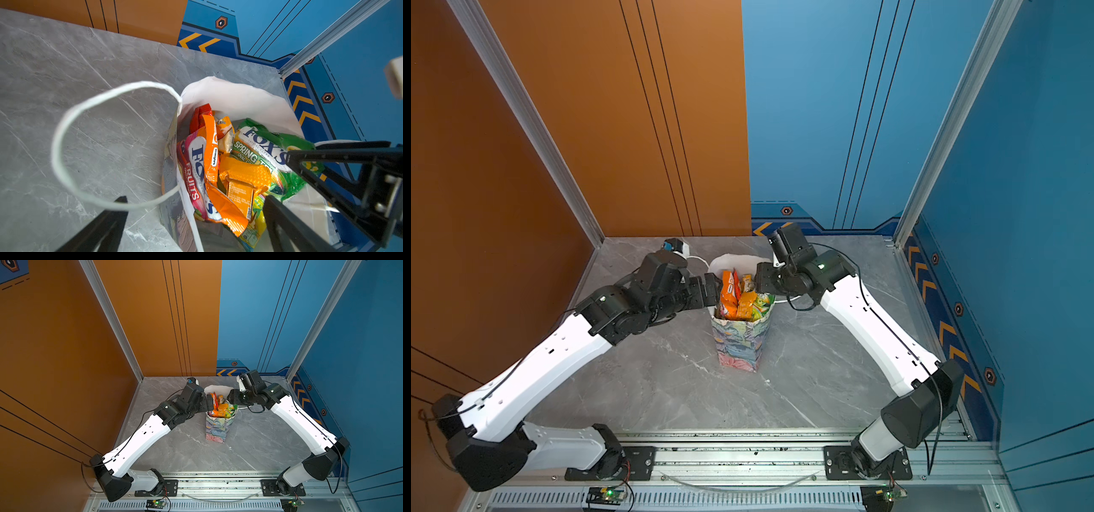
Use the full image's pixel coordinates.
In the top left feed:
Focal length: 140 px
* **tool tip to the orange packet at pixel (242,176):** 128 millimetres
